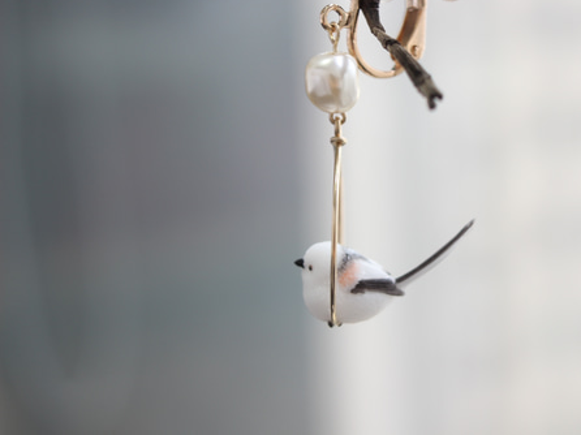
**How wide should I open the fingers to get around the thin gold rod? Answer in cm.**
0.1 centimetres.

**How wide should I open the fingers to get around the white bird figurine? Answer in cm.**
0.8 centimetres.

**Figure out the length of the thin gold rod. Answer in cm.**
2.4 centimetres.

